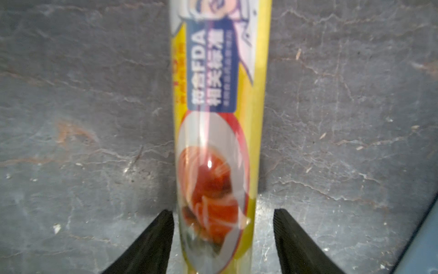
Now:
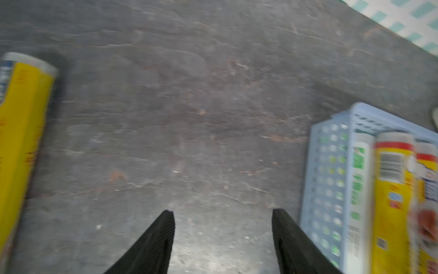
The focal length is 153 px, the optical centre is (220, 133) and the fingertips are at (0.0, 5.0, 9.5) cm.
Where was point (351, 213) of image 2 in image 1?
out of view
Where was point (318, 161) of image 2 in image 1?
out of view
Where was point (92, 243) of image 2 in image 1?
[49, 254]
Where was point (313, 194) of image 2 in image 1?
out of view
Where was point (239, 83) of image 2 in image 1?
out of view
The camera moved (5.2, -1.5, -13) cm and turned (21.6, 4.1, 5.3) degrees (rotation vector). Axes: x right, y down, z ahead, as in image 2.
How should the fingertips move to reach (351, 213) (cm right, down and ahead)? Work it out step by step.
In image 1: out of view, so can't triangulate
Depth by eye ≈ 22.7 cm
Right of the camera ≈ 19.5 cm
Down from the camera ≈ 11.1 cm
From the fingertips = (right, down, depth) - fingertips = (19.5, 11.1, 22.7) - (0.0, 5.0, 9.5) = (19.5, 6.1, 13.2) cm
Would closing now pinch that exact spot? no
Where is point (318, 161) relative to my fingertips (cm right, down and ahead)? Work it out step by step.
In image 1: out of view, so can't triangulate
Depth by eye ≈ 23.7 cm
Right of the camera ≈ 15.2 cm
Down from the camera ≈ 4.0 cm
From the fingertips = (right, down, depth) - fingertips = (15.2, 4.0, 23.7) - (0.0, 5.0, 9.5) = (15.2, -1.0, 14.2) cm
Would closing now pinch that exact spot? no
